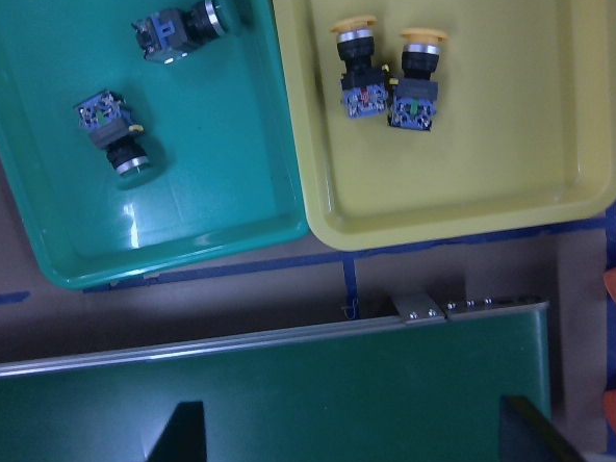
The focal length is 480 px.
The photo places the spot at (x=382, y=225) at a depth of 41.3 centimetres.
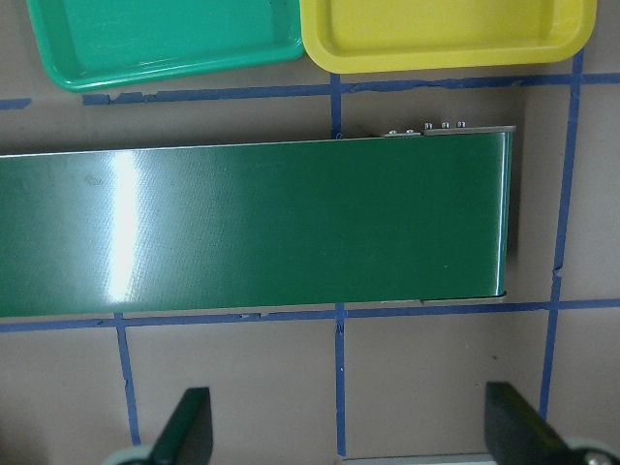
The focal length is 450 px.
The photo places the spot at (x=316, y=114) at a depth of 44.8 centimetres.
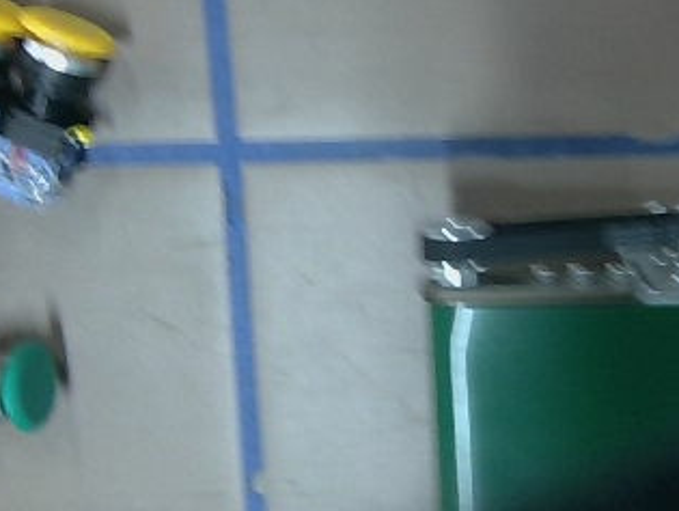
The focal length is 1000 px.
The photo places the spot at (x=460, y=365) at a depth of 37.9 centimetres.
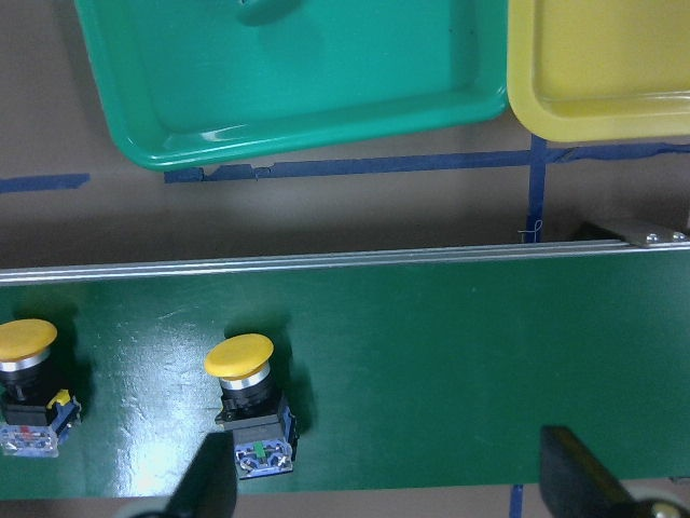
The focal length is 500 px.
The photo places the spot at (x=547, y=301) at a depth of 28.3 centimetres.
